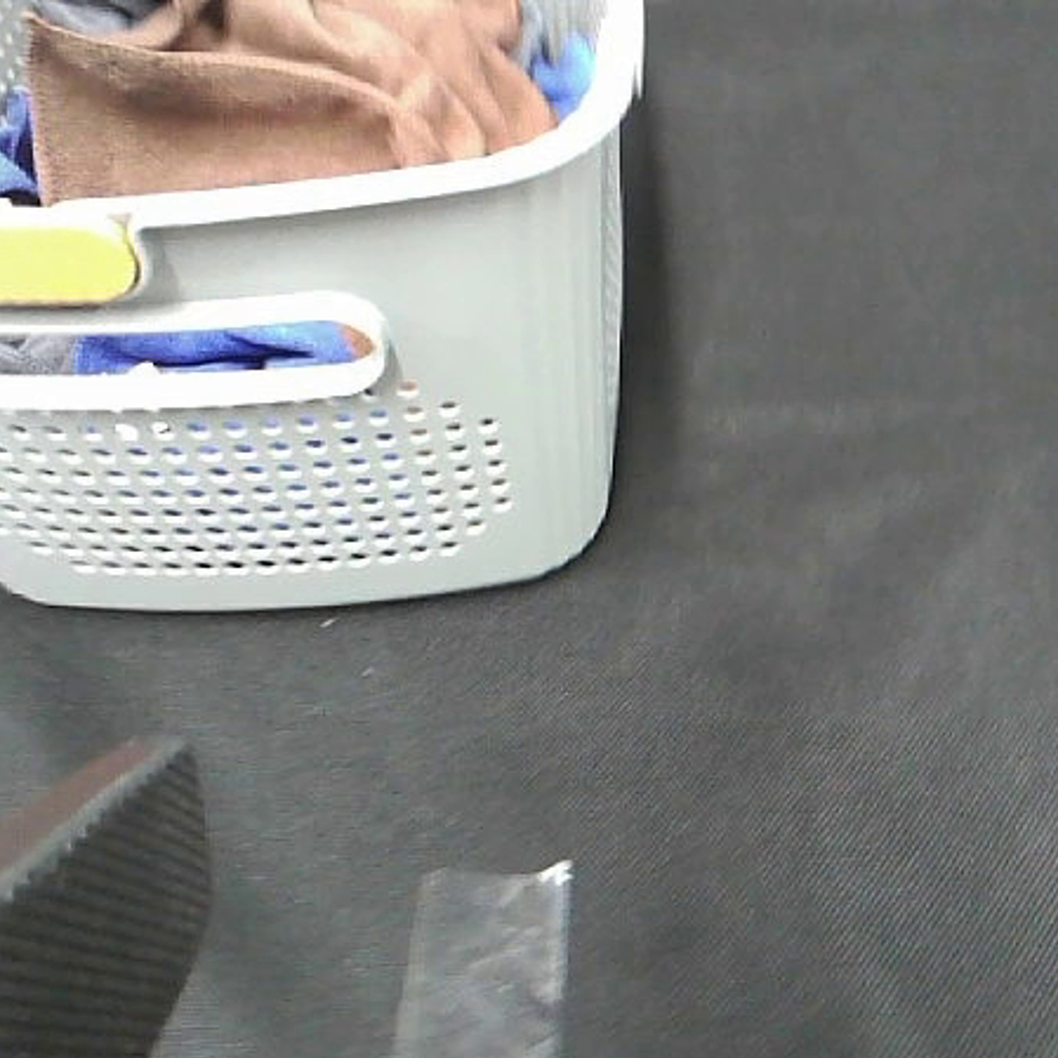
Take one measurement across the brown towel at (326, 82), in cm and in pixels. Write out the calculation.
Real span ≈ 19.2 cm
Edge pixels: (34, 109), (520, 65)
Apparent span = sqrt((520 - 34)^2 + (109 - 65)^2) = 488 px
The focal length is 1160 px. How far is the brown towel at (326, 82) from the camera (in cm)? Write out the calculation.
Distance from the camera = focal length * real span / apparent span = 1160 * 19.2 / 488 = 45.6 cm
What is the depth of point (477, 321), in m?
0.319
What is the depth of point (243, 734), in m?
0.398
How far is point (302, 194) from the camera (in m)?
0.275
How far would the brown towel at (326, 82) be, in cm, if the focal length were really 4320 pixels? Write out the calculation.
Distance from the camera = focal length * real span / apparent span = 4320 * 19.2 / 488 = 170.0 cm
